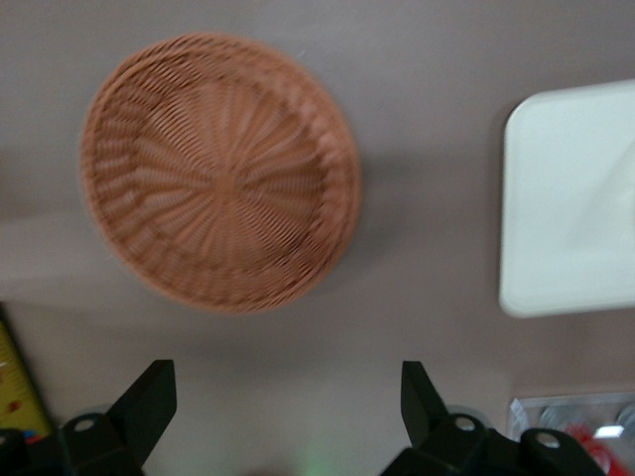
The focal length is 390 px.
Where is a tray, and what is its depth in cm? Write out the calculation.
Position in the image: (571, 198)
Edge pixels: (567, 89), (567, 313)
Size in the image = 313 - 89 = 224 px
Actual size ≈ 27.7 cm
Depth = focal length * actual size / size in the image = 390 * 27.7 / 224 = 48.2 cm
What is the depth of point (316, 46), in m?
0.396
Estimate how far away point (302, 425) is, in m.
0.587
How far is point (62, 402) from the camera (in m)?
0.586
